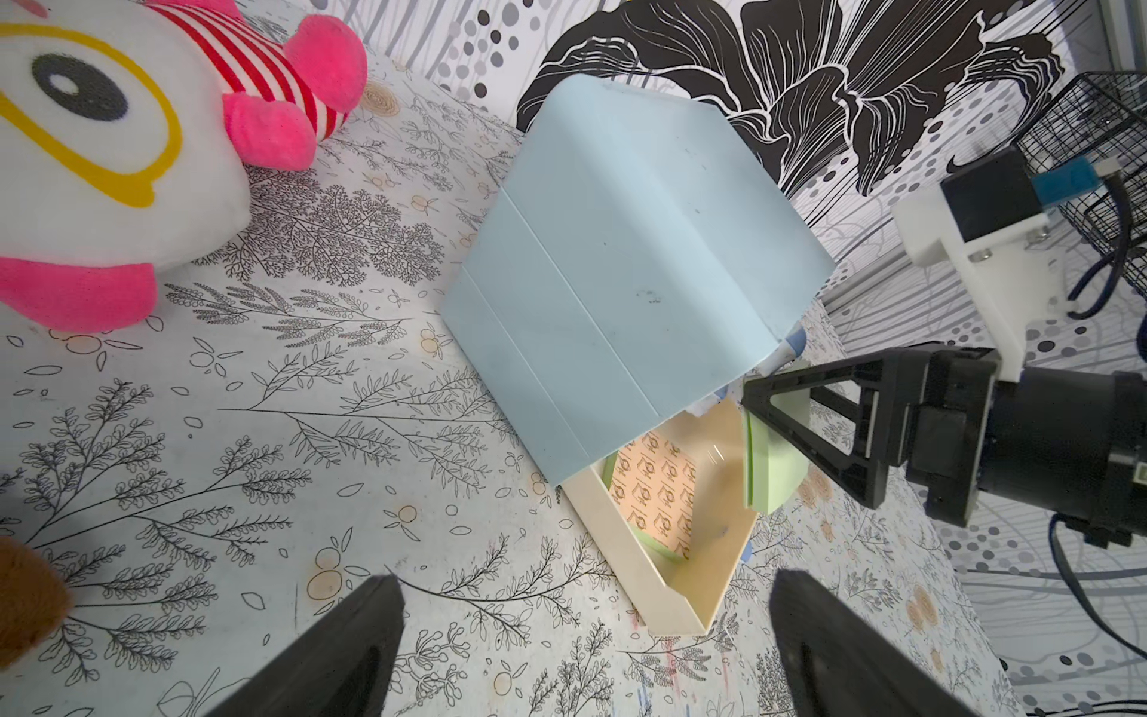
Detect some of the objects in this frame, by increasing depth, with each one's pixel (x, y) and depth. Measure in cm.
light blue box: [634, 259], 16.3 cm
orange patterned card: [652, 481], 29.7 cm

